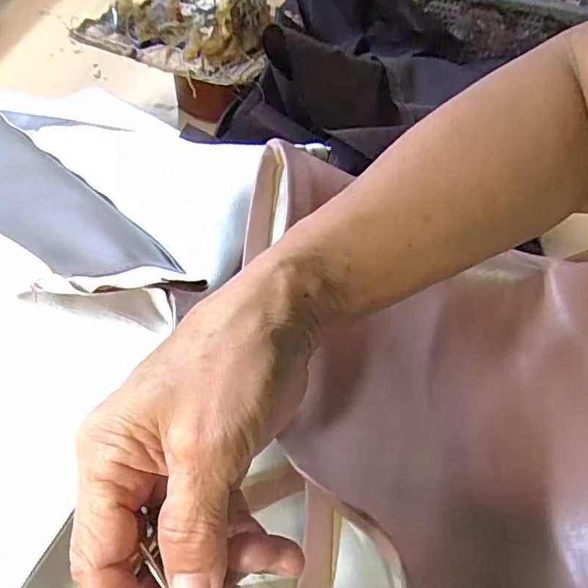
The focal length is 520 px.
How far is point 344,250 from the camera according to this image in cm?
19.0

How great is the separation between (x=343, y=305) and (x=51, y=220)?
0.14 meters

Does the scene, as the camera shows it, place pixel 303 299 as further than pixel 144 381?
Yes

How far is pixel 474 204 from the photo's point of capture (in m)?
0.21

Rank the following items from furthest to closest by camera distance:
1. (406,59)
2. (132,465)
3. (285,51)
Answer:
1. (406,59)
2. (285,51)
3. (132,465)

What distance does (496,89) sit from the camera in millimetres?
243

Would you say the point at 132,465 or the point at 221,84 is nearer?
the point at 132,465

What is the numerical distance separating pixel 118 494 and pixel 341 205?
127 millimetres

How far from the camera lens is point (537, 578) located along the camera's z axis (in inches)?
9.45

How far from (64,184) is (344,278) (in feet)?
0.55

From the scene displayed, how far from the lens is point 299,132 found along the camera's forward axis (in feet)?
1.27

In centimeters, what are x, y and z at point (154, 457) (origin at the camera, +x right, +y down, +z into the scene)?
(-4.2, 4.9, 15.2)

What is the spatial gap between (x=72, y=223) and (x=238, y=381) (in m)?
0.13

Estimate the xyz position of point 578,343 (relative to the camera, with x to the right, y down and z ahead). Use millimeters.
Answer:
(162, 30, 314)

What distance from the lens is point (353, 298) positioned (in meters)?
0.19

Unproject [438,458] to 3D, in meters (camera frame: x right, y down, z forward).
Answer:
(0.073, 0.085, 0.269)

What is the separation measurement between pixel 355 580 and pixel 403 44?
49.0 cm

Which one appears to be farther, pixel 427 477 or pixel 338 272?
pixel 427 477

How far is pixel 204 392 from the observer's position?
0.15 m

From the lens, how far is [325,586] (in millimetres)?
232

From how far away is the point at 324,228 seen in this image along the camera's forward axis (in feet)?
0.63

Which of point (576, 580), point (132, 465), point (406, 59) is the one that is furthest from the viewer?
point (406, 59)

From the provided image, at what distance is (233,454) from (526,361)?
9.00 inches
